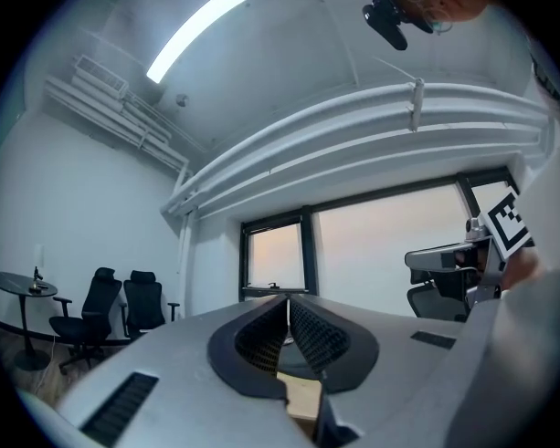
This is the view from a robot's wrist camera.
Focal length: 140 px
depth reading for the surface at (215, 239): 5 ft
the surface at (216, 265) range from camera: 5 ft
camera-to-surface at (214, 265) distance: 5 ft
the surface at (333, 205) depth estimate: 4 ft
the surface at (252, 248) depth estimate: 6 ft
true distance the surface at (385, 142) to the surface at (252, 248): 6 ft
